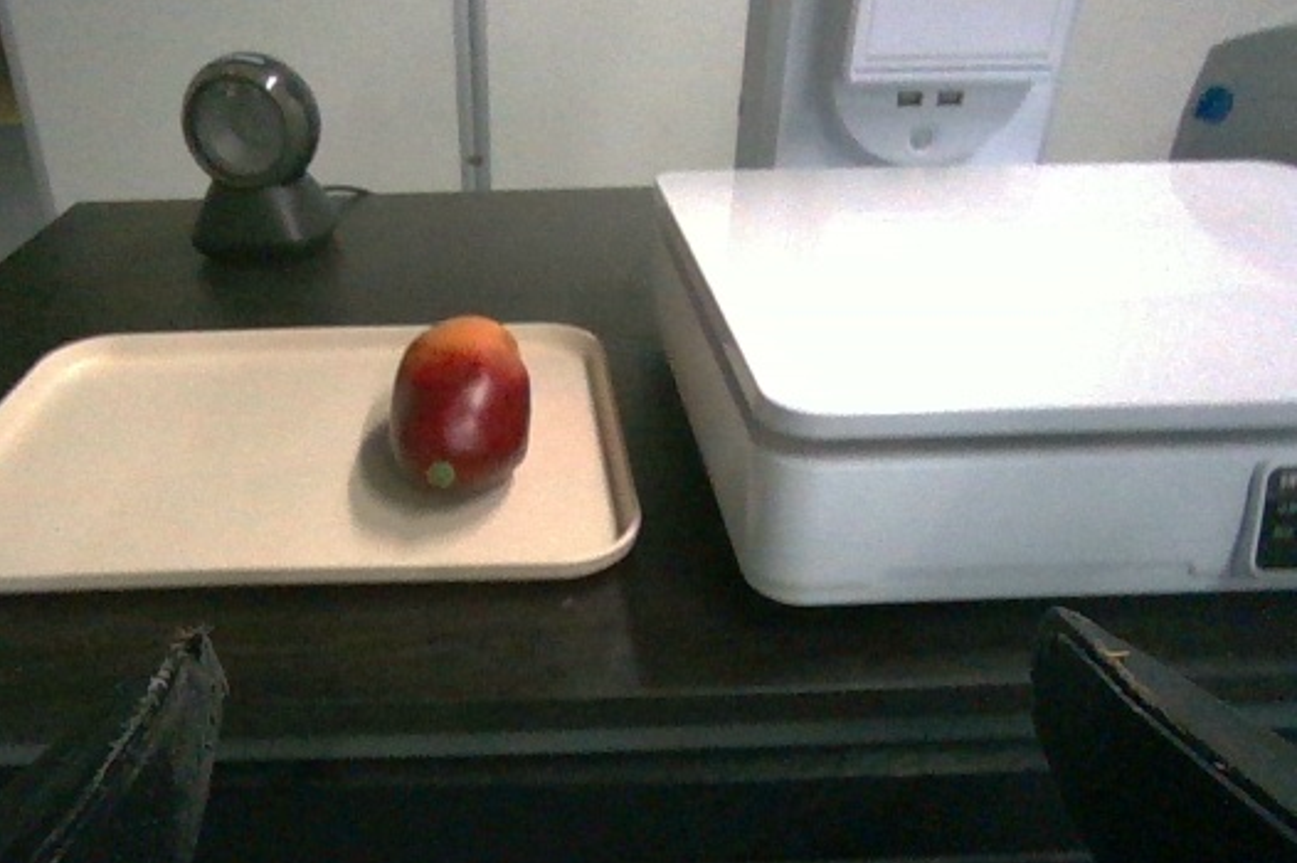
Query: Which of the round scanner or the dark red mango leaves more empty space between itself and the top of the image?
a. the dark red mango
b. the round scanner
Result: a
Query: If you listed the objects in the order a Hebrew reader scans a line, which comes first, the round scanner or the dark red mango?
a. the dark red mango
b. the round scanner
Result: a
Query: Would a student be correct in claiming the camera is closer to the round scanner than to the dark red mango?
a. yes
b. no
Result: b
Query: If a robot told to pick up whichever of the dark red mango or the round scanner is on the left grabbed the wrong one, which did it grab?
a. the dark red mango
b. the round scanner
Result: a
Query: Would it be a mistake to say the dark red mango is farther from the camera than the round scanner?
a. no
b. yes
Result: b
